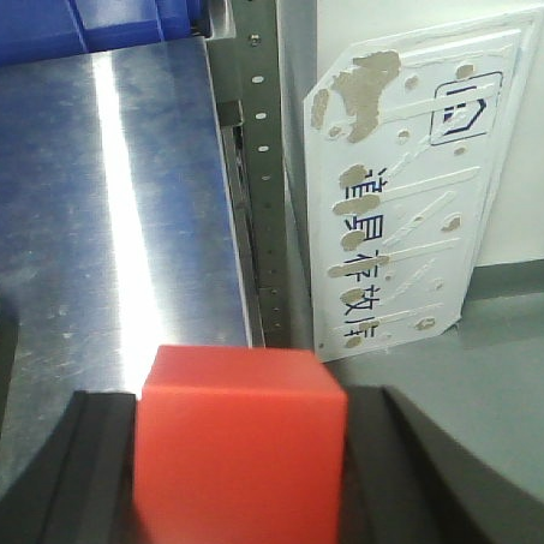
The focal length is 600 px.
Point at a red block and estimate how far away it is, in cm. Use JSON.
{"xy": [239, 441], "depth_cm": 9.0}
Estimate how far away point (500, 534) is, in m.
0.067
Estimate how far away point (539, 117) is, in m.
0.880
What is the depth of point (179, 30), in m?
0.510
